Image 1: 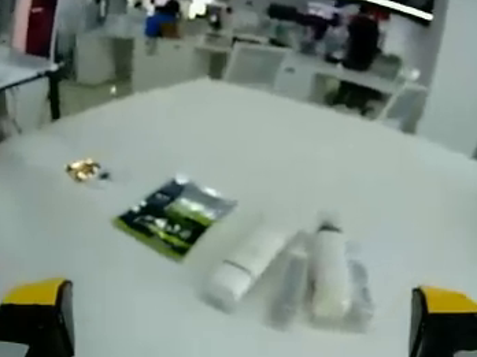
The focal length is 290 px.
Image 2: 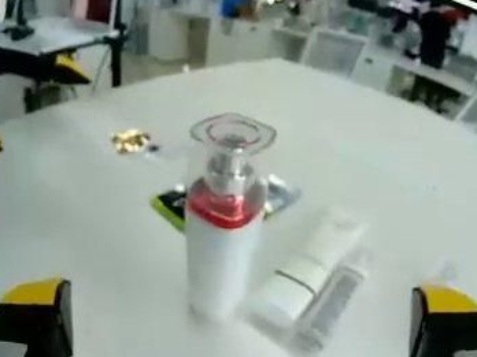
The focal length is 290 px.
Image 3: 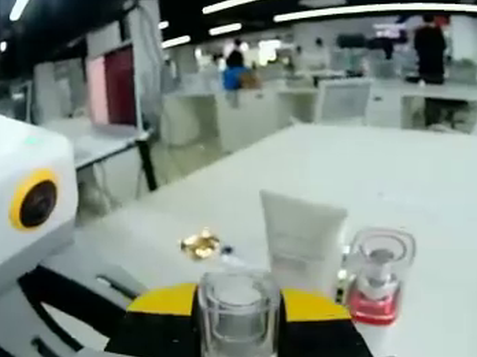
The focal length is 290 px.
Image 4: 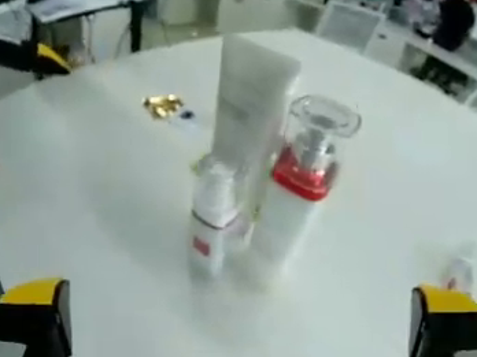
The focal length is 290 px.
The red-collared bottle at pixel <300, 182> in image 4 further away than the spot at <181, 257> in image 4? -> no
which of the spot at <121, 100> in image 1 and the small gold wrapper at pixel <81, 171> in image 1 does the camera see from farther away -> spot at <121, 100> in image 1
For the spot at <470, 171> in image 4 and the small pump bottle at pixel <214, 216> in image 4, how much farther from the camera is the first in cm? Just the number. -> 27.2
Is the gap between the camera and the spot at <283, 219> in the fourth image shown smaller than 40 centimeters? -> yes
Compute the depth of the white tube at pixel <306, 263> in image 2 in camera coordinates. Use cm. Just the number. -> 25.3
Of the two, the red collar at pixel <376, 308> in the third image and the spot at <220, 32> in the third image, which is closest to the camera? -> red collar at pixel <376, 308> in the third image
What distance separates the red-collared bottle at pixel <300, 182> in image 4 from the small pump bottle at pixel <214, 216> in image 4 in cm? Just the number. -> 5.9
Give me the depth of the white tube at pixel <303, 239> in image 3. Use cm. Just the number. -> 17.5
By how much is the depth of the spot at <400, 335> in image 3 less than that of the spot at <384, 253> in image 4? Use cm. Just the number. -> 4.8
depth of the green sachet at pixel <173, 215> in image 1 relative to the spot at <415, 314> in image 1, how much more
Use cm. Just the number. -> 32.5
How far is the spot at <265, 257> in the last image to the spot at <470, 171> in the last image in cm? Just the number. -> 51.8
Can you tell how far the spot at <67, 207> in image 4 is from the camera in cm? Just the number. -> 27.4
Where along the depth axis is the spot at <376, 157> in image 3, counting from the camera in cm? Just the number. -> 73.4
